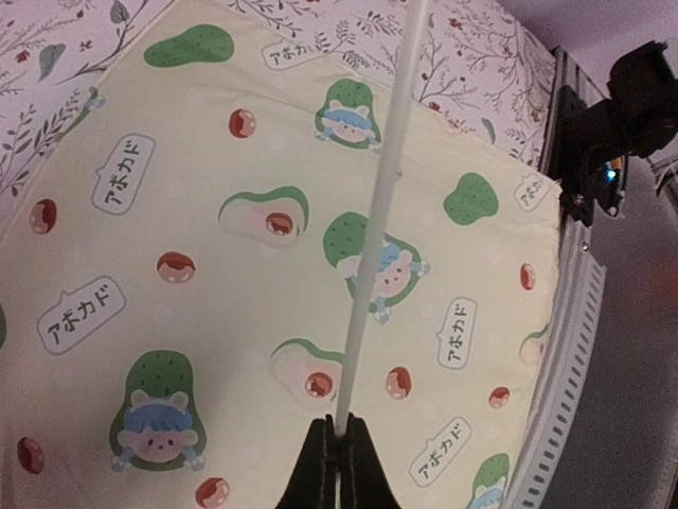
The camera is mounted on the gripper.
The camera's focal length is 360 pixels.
Query: 40 centimetres — is the spot at (299, 176) closer than that to the camera? Format: JSON
Result: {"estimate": true}
Query: 10 centimetres — is the spot at (283, 317) closer than that to the camera? Format: JSON
Result: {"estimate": false}
Query: 10 centimetres — is the spot at (290, 87) closer than that to the camera? Format: JSON
Result: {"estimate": false}
Query: 6.5 centimetres — is the spot at (271, 442) closer than that to the camera? Format: JSON
Result: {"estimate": false}
Query: 36 centimetres — is the spot at (170, 108) closer than that to the camera? Format: JSON
Result: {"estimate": true}
Query: 70 centimetres — is the spot at (511, 140) closer than that to the camera? Format: JSON
Result: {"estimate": true}
Query: Distance of the spot at (581, 42) from the lens in centimeters? Format: JSON
Result: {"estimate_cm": 39.9}
Query: Give the 3D distance separating the spot at (271, 442) and the spot at (299, 176). Give it in centimeters. Format: JSON
Result: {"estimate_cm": 13.5}
